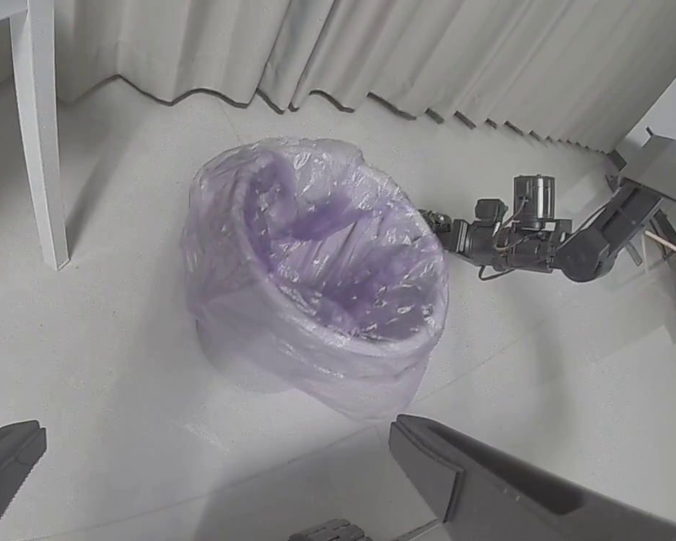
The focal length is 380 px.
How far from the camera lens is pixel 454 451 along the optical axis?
7.7cm

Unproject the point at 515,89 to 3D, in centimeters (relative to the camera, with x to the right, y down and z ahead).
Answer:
(69.4, -63.7, 131.2)

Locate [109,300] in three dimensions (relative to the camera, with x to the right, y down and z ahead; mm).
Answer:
(-290, 44, 421)

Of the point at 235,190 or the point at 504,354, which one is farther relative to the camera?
the point at 504,354

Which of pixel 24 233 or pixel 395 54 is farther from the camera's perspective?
pixel 395 54

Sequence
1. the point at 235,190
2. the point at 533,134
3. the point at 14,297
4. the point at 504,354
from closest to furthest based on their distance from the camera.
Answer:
the point at 235,190, the point at 14,297, the point at 504,354, the point at 533,134

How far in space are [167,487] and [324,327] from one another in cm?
27.2

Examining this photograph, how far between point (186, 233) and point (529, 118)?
5.555 feet

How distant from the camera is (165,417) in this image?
0.392 metres

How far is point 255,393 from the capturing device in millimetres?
469

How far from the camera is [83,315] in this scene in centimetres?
39.3

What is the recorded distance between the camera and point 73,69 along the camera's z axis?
0.480m

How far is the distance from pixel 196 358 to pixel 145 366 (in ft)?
0.222

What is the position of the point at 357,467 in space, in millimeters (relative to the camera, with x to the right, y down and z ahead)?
(39, 265, 494)

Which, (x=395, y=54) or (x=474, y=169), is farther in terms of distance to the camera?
(x=474, y=169)

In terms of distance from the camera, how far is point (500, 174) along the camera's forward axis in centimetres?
129.9

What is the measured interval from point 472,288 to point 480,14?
698 millimetres

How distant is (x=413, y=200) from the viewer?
0.907 meters

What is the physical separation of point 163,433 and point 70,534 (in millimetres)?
153

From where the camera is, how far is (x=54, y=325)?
365 mm

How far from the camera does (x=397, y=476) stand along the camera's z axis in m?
0.518

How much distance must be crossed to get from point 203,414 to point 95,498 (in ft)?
0.523

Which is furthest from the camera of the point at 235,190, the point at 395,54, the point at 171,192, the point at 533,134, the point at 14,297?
the point at 533,134
